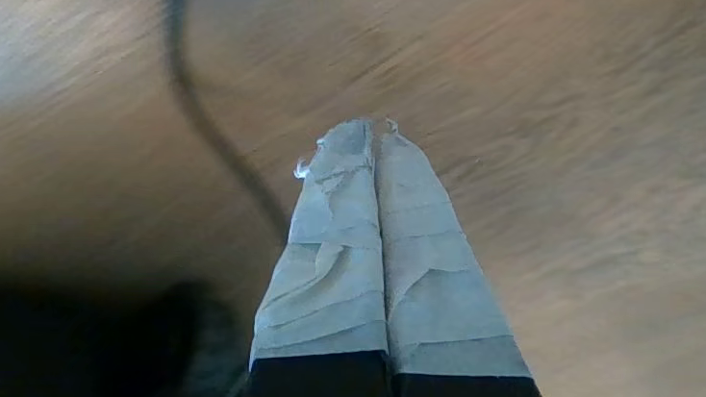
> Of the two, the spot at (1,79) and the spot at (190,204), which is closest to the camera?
The spot at (1,79)
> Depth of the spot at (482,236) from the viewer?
About 752 mm
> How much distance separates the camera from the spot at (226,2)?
About 455 mm
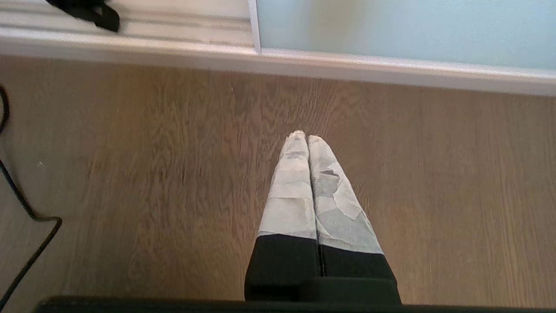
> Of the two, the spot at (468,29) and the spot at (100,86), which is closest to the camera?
The spot at (468,29)
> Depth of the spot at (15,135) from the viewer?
About 663 mm
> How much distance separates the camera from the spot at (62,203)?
About 636 mm
